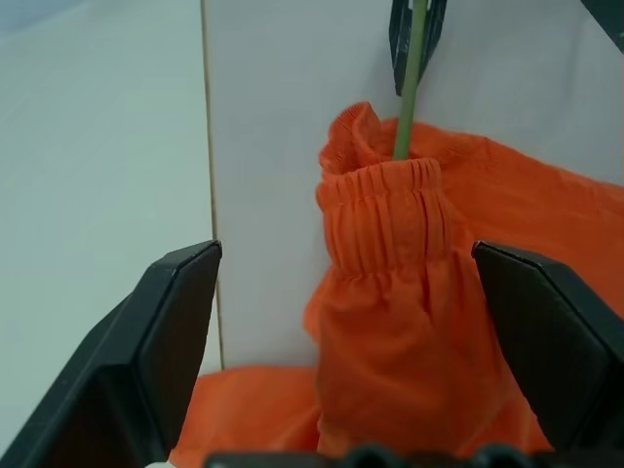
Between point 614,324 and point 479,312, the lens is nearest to point 614,324.
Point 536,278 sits 0.077 m from the camera.
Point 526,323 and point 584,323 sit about 0.016 m from each other.
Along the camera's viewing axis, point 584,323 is 0.065 m out.
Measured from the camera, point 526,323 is 0.081 m away.
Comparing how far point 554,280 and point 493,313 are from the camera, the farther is point 493,313.
